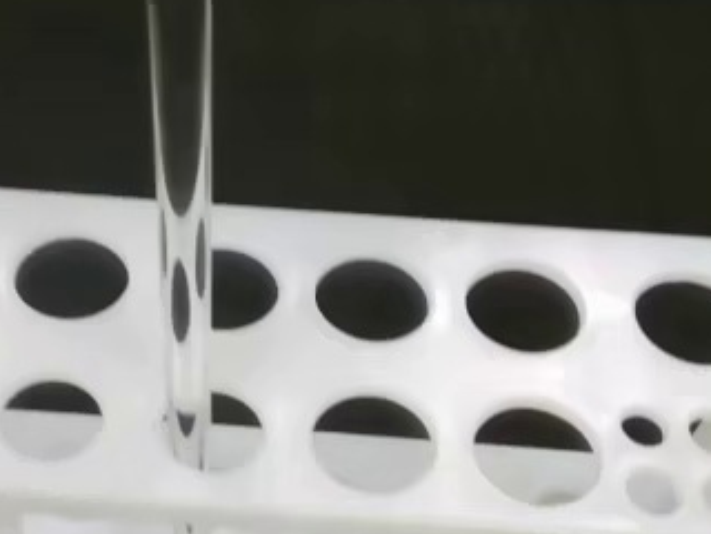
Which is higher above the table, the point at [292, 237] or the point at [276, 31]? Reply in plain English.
Of the point at [292, 237] and the point at [276, 31], the point at [292, 237] is higher.
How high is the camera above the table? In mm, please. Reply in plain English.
The camera is 286 mm above the table.
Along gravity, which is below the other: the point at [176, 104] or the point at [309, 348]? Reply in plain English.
Of the point at [176, 104] and the point at [309, 348], the point at [309, 348] is lower.
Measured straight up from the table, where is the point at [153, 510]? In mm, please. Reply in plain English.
Measured up from the table, the point at [153, 510] is at 86 mm.
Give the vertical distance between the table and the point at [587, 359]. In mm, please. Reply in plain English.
The point at [587, 359] is 87 mm above the table.
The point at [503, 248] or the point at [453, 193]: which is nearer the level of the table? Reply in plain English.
The one that's lower is the point at [453, 193].
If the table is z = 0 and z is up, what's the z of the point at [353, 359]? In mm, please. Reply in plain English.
The point at [353, 359] is 87 mm above the table.
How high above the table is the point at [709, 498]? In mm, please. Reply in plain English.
Relative to the table, the height of the point at [709, 498] is 86 mm.
